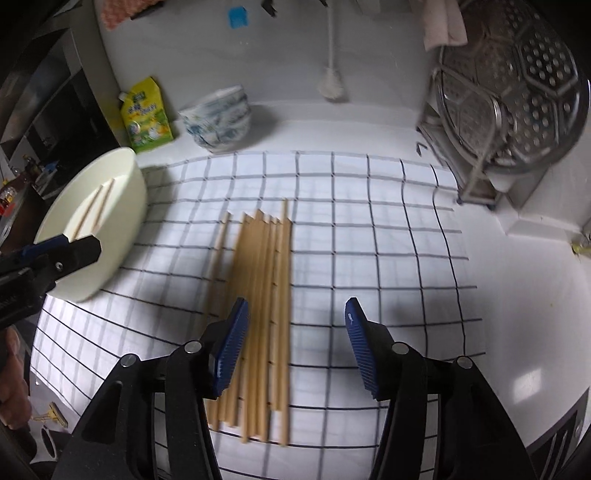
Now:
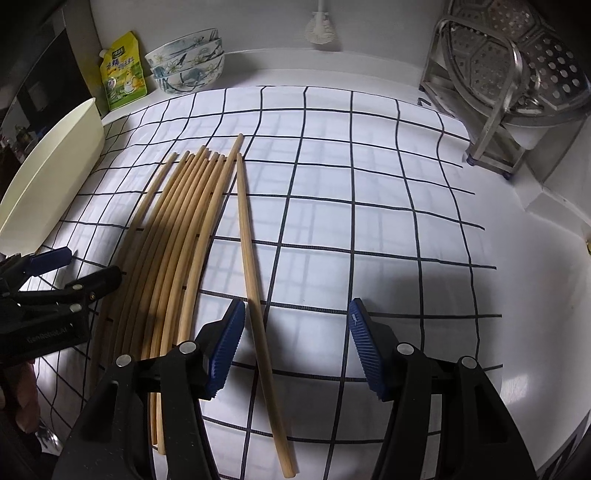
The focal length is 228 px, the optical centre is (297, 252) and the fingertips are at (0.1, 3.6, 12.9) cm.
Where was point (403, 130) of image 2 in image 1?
[407, 187]
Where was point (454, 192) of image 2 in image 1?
[446, 234]
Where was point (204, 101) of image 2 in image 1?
[245, 163]
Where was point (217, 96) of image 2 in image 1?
[257, 159]
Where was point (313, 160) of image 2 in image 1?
[345, 221]
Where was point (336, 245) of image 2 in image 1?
[367, 285]
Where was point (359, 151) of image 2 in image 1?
[377, 210]
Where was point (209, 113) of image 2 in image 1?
[252, 175]
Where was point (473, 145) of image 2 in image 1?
[461, 188]
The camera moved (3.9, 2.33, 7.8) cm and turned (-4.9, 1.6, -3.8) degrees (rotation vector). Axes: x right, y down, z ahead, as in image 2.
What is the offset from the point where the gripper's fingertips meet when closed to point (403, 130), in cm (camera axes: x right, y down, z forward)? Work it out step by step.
Match in image 1: (407, 187)
Lens distortion: too large to triangulate
Estimated depth ≈ 18.6 cm
Right of the camera ≈ 10.6 cm
Down from the camera ≈ -12.2 cm
Offset = (right, down, depth) - fingertips = (10.6, -12.2, 18.6) - (0.1, 3.6, 12.9) = (10.5, -15.8, 5.7) cm
Between the fingers? no
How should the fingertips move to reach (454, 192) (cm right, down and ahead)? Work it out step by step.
Match in image 1: (446, 234)
Lens distortion: too large to triangulate
Estimated depth ≈ 16.6 cm
Right of the camera ≈ 14.4 cm
Down from the camera ≈ -5.5 cm
Offset = (right, down, depth) - fingertips = (14.4, -5.5, 16.6) - (0.1, 3.6, 12.9) = (14.3, -9.1, 3.7) cm
Between the fingers? no
